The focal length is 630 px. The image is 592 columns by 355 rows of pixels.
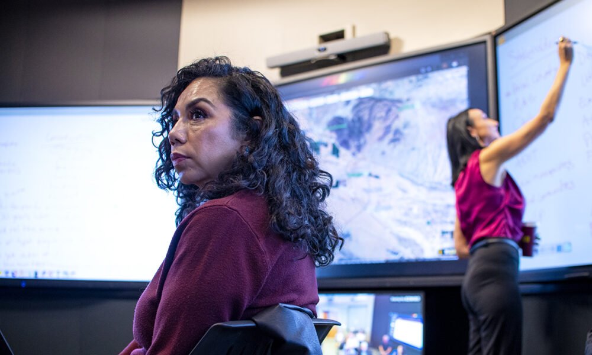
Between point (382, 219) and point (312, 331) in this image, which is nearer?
point (312, 331)

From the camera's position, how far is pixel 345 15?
12.6ft

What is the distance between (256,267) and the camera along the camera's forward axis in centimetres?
113

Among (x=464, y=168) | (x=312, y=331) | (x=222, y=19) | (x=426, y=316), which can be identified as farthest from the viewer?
(x=222, y=19)

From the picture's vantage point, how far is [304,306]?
4.15 ft

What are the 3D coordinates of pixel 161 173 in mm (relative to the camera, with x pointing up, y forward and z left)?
(11, 1885, 399)

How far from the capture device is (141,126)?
135 inches

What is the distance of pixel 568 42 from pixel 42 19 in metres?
3.30

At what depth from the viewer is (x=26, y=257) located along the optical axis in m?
3.32

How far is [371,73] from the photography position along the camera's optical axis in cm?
339

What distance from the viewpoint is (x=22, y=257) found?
3326 millimetres

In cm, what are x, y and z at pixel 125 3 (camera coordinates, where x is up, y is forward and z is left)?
(118, 430, 116)

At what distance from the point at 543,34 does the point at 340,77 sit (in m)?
1.14

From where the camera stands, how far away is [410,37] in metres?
3.53

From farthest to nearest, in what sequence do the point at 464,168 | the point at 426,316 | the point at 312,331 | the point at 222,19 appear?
1. the point at 222,19
2. the point at 426,316
3. the point at 464,168
4. the point at 312,331

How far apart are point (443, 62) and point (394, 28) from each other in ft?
1.94

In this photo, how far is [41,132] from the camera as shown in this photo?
11.5ft

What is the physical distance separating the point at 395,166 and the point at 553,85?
91 cm

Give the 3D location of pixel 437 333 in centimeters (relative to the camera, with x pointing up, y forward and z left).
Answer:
(-74, 302, -68)

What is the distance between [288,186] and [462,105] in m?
1.82

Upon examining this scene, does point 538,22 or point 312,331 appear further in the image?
point 538,22

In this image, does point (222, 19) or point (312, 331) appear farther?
point (222, 19)

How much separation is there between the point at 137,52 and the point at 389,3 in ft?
5.54
